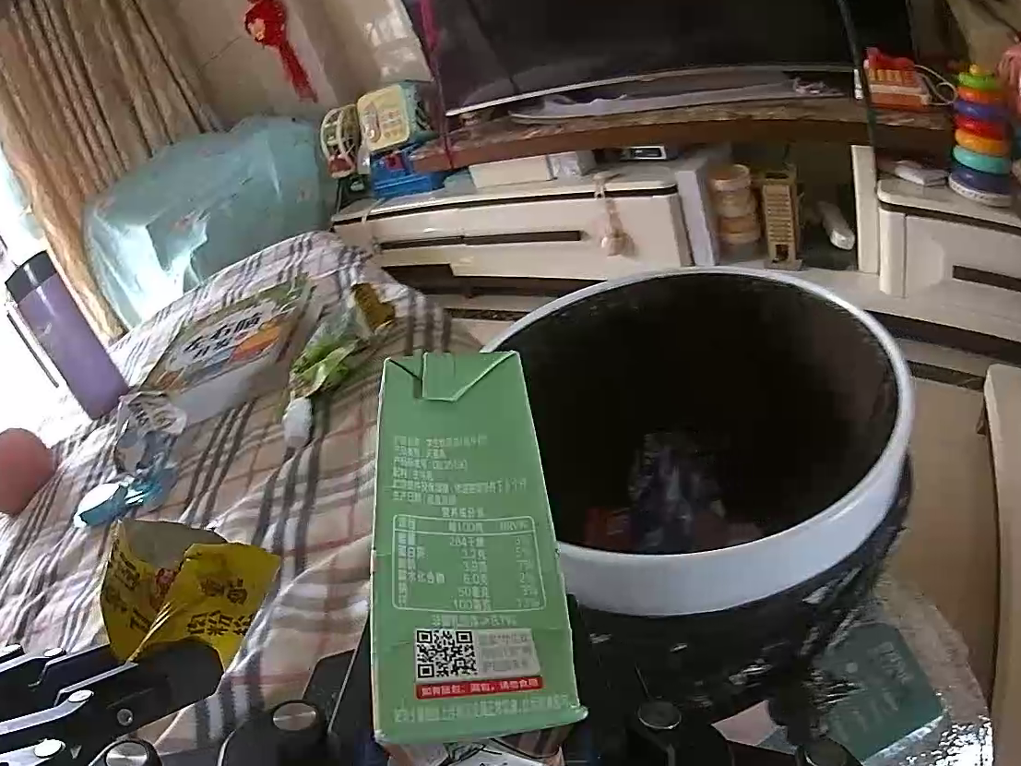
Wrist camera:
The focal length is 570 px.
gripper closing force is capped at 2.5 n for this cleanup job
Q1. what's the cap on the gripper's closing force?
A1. the closing force is capped at 2.5 n.

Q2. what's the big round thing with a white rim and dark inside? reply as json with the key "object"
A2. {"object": "trash bin"}

Q3. Using depth, how far is the trash bin @ (726, 568) from the green milk carton @ (472, 531)? Give it in m. Tell me briefly.
A3. About 0.090 meters.

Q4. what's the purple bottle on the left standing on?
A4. a plaid cloth

Q5. How far away from the viewer does the green milk carton @ (472, 531) sit? Give it in m. Tell me briefly.
A5. Somewhere near 0.099 meters.

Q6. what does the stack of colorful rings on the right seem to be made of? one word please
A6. plastic

Q7. The green milk carton @ (472, 531) width? Give it in m. Tell me briefly.
A7. Maybe 0.032 meters.

